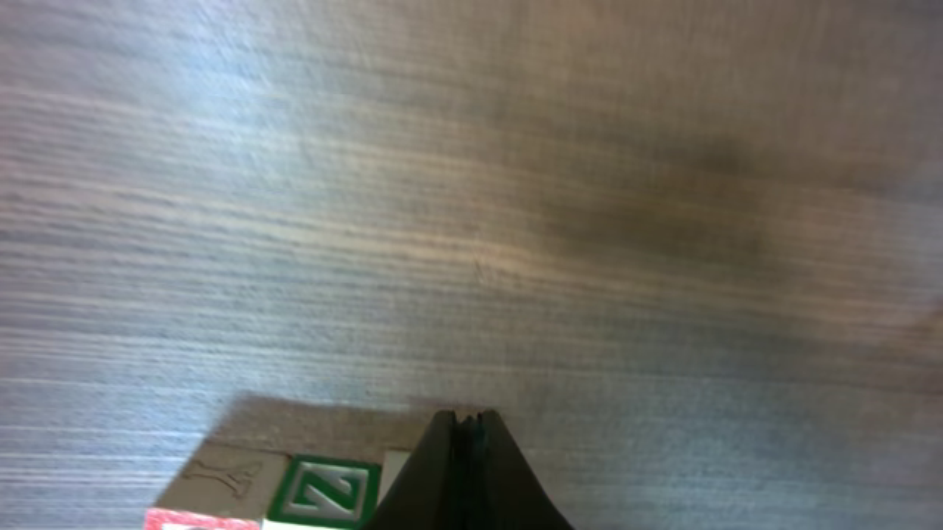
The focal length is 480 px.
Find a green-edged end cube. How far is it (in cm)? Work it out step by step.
Position in the image: (326, 498)
Endpoints: (277, 492), (377, 492)
Size in the image = 377 - 277 = 100 px
True size: about 2.9 cm
Distance = focal length * true size / size in the image = 480 * 2.9 / 100 = 13.9 cm
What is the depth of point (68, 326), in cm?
14.3
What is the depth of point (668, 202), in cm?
14.8
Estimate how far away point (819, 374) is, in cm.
16.7
